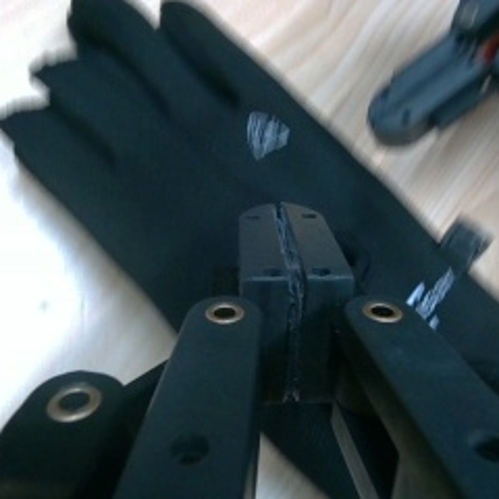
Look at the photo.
Q: How far should the jaws open to grab the small white logo at column 269, row 129?
A: 0.016 metres
Q: What is the distance between the camera and the small white logo at column 269, row 129?
[1] 0.179 metres
[2] 0.049 metres
[3] 0.026 metres
[4] 0.094 metres
A: 1
